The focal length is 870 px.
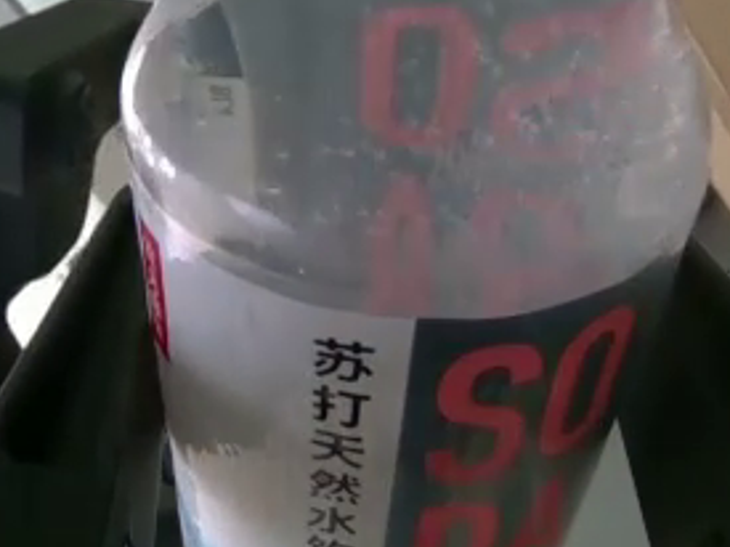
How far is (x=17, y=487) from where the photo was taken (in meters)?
0.077

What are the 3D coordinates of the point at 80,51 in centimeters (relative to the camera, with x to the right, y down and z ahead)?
(-5.9, -4.6, 17.3)

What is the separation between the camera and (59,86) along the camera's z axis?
0.540 feet

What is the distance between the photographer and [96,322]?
0.313 ft

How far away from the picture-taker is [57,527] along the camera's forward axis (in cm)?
7.4

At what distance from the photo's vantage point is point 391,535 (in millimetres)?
97

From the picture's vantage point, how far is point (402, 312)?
7.6cm

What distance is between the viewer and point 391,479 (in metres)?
0.091

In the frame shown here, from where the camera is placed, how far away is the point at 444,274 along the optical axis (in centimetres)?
7.5

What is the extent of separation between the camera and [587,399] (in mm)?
92

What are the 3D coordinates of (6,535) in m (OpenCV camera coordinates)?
(-0.031, 0.023, 0.073)
